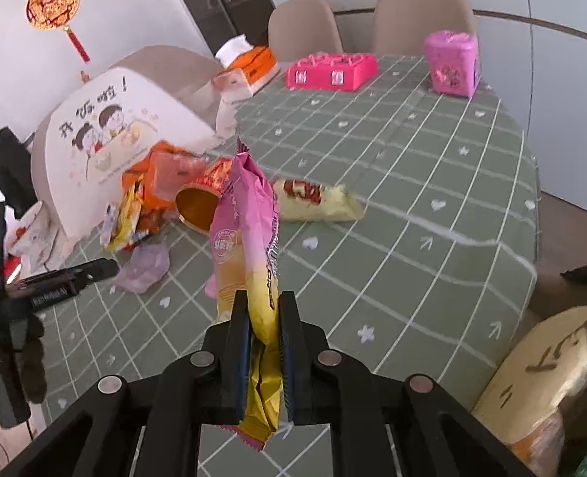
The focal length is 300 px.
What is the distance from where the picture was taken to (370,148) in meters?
0.36

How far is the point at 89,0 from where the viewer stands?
1115 millimetres

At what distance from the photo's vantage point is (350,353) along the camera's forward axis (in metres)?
0.22

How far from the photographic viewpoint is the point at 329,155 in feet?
1.26

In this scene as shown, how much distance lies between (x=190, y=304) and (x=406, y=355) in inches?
8.45

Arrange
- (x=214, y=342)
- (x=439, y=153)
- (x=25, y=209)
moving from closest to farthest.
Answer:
(x=214, y=342), (x=439, y=153), (x=25, y=209)

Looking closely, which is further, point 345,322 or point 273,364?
point 345,322

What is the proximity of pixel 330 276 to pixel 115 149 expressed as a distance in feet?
1.51

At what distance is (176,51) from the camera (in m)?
0.63

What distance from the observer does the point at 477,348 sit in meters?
0.18

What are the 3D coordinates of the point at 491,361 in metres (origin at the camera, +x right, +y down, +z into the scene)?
(0.148, 0.091, 0.173)

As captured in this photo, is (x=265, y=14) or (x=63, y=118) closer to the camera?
(x=63, y=118)

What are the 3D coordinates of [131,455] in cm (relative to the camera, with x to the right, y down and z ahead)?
(-3.9, 5.7, 5.4)

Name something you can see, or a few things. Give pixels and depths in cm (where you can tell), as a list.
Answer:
- green checked tablecloth (411, 195): 29.7 cm
- bag (567, 380)

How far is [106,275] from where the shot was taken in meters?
0.27

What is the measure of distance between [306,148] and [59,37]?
6.400 ft

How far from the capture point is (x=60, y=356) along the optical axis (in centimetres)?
29.6

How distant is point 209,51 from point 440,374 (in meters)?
2.37
